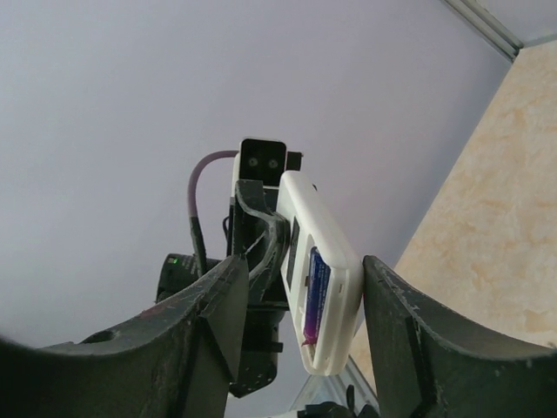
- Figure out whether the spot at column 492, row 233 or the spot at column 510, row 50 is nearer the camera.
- the spot at column 492, row 233
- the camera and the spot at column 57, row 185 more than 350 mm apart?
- yes
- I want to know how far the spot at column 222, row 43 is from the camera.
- 681 mm
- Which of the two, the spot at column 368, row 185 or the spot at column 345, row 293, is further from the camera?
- the spot at column 368, row 185
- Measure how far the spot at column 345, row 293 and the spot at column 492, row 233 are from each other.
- 524 mm
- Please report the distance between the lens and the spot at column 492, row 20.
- 724 mm
